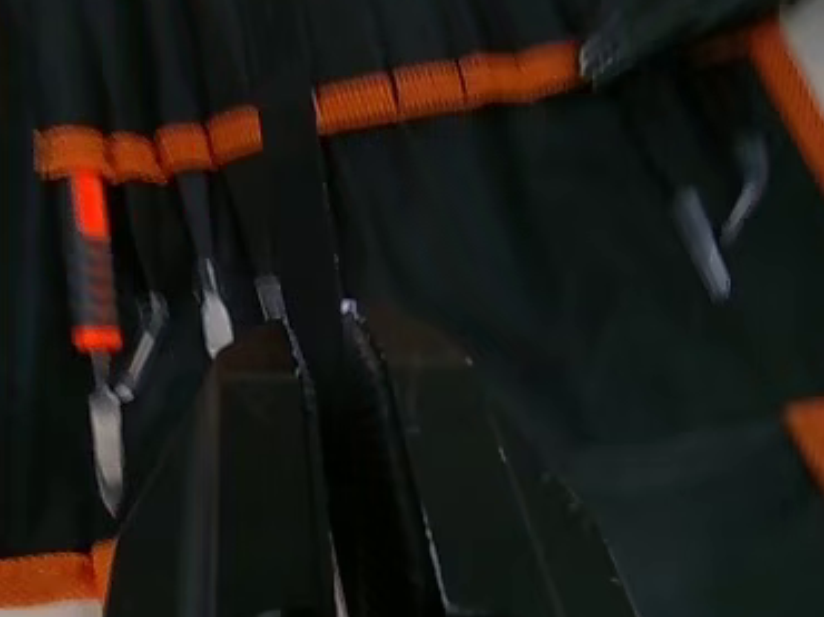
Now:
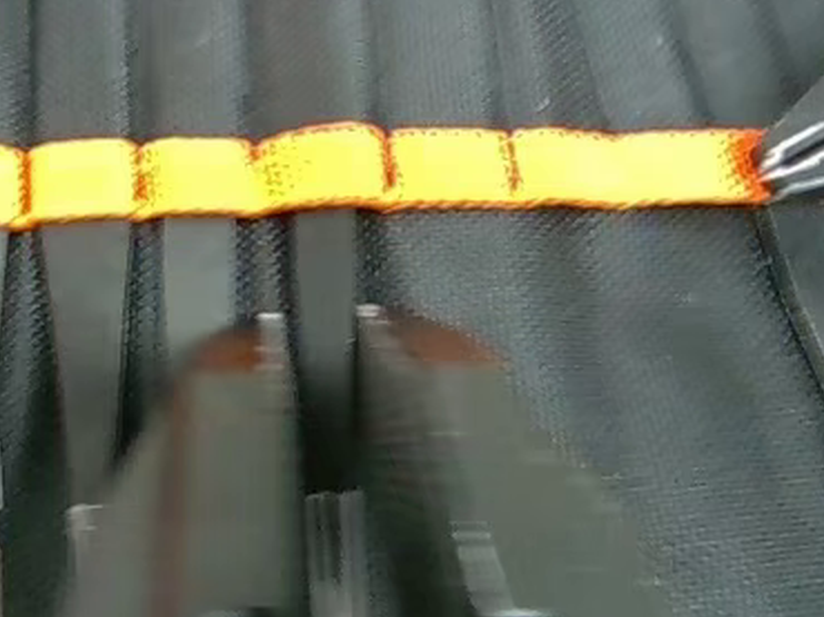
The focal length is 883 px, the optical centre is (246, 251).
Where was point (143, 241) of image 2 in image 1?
[273, 158]
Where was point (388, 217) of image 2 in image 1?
[403, 126]
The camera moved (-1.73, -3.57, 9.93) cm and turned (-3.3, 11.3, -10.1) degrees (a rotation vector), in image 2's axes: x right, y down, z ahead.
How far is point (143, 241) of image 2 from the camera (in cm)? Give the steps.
Same point in image 1: (273, 158)
Lens distortion: small
Without the rotation = (273, 158) rotated by (3.3, -11.3, 10.1) degrees = (119, 96)
Disparity in y = 96 − 241 = -145 px
Pixels from centre = 96 − 251 = -155 px
Depth = (focal length × move down − pixels from centre × move ahead) / disparity = (883 × (-3.57) − (-155) × 9.93) / (-145) = (-3152.31 − (-1539.15)) / (-145) = -1613.16 / (-145) = 11.1 cm
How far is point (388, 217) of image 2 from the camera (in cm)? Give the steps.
Same point in image 1: (403, 126)
Lens distortion: small
Without the rotation = (403, 126) rotated by (3.3, -11.3, 10.1) degrees = (252, 91)
Disparity in x = 252 − 388 = -136 px
Pixels from centre = 252 − 246 = 6 px
Depth = (focal length × move right − pixels from centre × move ahead) / disparity = (883 × (-1.73) − 6 × 9.93) / (-136) = (-1527.59 − 59.58) / (-136) = -1587.17 / (-136) = 11.7 cm
